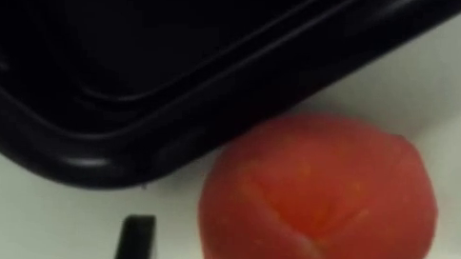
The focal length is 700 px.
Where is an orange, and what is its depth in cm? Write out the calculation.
Position in the image: (316, 219)
Edges: (199, 200), (431, 242)
Apparent span = √((431 − 199)² + (242 − 200)²) = 236 px
Real span ≈ 4.9 cm
Depth = focal length × real span / apparent span = 700 × 4.9 / 236 = 14.5 cm
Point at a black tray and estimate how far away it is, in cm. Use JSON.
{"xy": [111, 154], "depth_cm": 16.2}
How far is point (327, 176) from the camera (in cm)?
13.8
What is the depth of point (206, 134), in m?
0.157
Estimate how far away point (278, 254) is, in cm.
13.6
